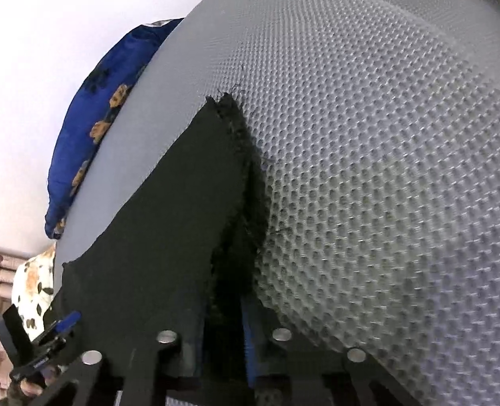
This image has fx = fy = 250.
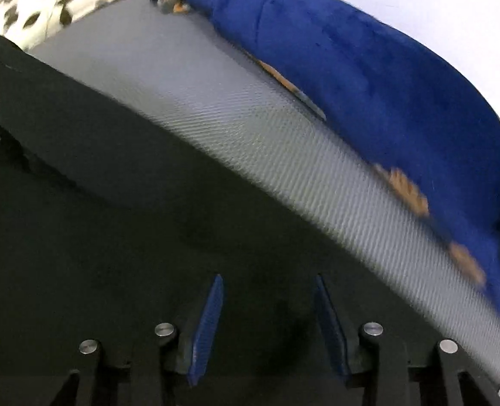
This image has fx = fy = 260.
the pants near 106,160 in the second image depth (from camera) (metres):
0.241
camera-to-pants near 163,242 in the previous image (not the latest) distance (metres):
0.182
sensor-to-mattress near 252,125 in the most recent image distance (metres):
0.268
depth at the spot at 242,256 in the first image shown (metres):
0.128
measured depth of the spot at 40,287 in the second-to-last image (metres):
0.689
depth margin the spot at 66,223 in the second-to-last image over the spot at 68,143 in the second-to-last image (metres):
0.170
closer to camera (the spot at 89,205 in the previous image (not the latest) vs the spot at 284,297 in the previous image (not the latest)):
spot at 284,297 in the previous image (not the latest)
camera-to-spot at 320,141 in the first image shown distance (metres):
0.119
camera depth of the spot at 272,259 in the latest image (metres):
0.205
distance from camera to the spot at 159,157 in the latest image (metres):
0.247
